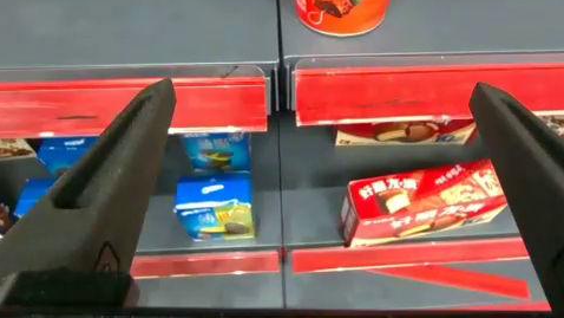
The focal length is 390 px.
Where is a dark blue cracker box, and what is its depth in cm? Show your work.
Location: (214, 199)
Endpoints: (175, 210), (250, 204)
Size in the image = sqrt((250 - 175)**2 + (210 - 204)**2) = 75 px
Physical size ~ 9.5 cm
Distance from the camera = focal length * physical size / size in the image = 390 * 9.5 / 75 = 49.4 cm
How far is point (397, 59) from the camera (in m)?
0.262
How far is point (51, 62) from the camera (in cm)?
25.7
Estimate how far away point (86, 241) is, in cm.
7.0
